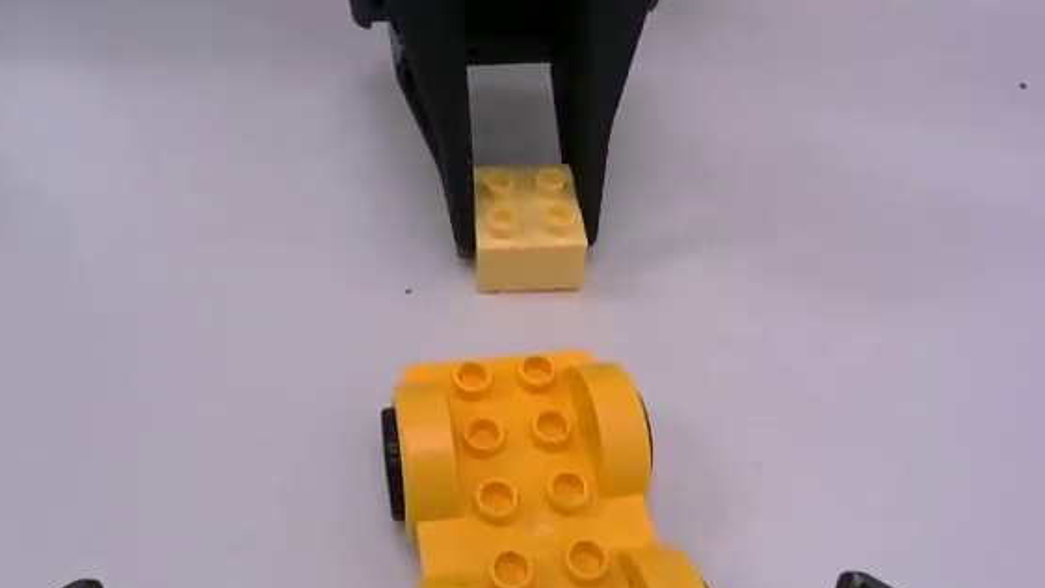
The real width of the light yellow block at <532, 244> is roughly 0.031 meters.
